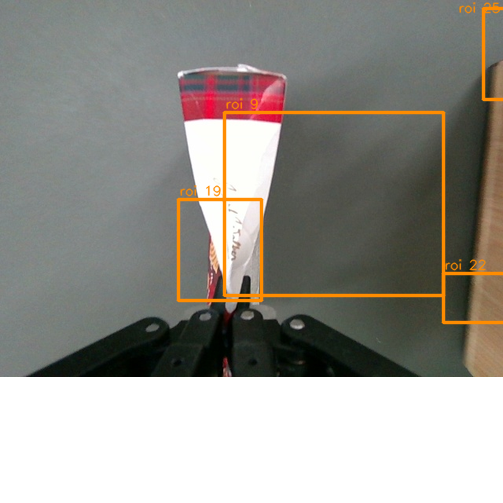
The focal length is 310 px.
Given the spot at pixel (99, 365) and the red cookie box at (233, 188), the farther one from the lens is the red cookie box at (233, 188).
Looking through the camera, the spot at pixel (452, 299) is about 36.4 centimeters away.
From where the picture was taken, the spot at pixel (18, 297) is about 32.2 centimeters away.
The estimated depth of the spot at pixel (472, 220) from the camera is 33.6 centimeters.
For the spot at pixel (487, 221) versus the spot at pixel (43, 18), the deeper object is the spot at pixel (487, 221).
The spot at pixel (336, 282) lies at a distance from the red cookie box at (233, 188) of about 26.5 centimeters.
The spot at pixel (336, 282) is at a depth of 34.6 centimeters.
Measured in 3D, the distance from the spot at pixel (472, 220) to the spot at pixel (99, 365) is 38.0 centimeters.
